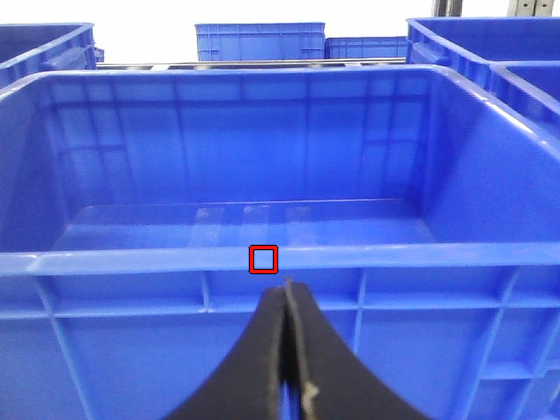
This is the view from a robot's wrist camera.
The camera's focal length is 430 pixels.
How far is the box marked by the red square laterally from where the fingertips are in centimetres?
left by 0.9 cm
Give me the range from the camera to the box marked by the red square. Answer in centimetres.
17.8 cm
